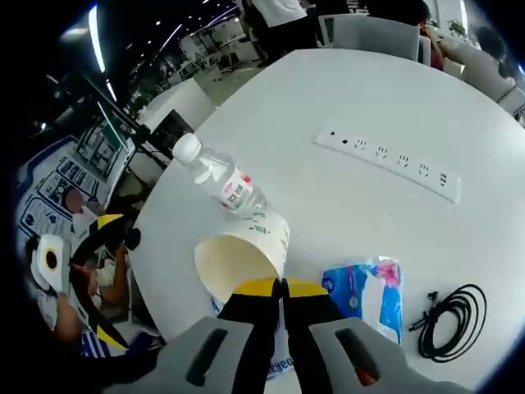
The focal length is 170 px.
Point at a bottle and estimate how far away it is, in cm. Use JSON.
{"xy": [214, 170], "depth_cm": 18.4}
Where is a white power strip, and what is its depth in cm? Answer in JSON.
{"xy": [422, 171], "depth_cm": 22.1}
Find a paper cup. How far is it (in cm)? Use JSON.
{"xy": [248, 250], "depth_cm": 12.6}
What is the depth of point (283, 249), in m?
0.14
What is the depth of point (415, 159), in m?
0.23
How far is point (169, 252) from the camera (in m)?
0.35
